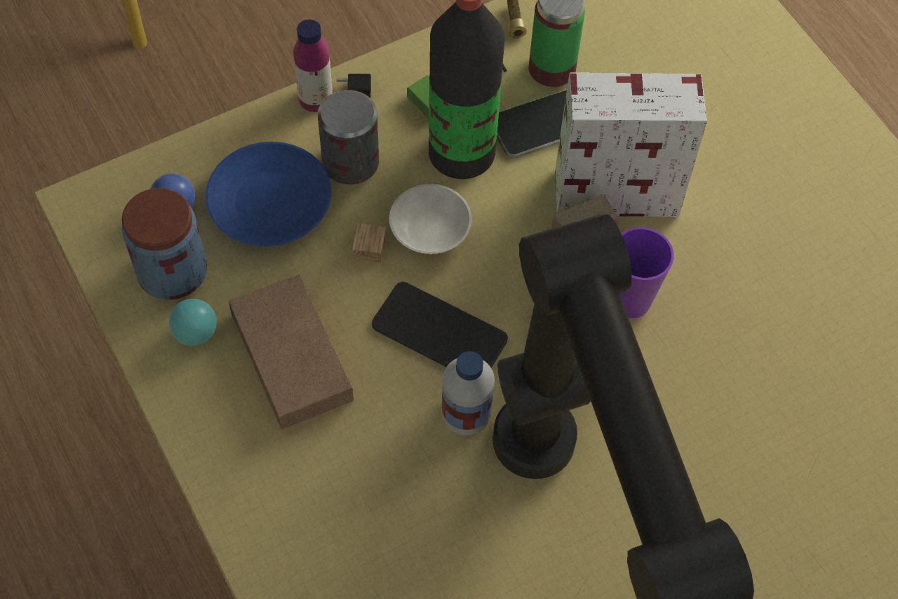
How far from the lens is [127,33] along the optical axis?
284.4cm

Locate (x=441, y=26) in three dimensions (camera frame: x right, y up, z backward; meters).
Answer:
(-0.009, 0.316, -1.666)

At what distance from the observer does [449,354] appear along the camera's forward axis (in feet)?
5.695

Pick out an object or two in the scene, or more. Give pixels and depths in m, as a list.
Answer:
- bottle (467, 394): 1.610 m
- plug (358, 83): 1.916 m

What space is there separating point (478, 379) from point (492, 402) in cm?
7.4

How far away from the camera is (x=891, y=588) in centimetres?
161.2

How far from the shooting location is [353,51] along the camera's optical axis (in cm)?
283.3

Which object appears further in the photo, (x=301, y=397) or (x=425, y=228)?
(x=425, y=228)

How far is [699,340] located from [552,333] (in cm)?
43.6

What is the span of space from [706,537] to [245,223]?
0.852 m

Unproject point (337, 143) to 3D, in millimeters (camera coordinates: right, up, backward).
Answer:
(-138, 193, -1783)

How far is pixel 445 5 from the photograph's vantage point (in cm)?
289.6

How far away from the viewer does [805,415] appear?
1715 millimetres

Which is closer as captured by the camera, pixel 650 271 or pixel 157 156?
pixel 650 271

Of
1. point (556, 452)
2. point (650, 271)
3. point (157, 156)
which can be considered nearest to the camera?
point (556, 452)

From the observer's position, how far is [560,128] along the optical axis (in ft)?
6.246

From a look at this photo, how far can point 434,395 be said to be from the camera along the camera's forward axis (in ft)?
5.634

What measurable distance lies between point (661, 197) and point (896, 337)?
335 mm
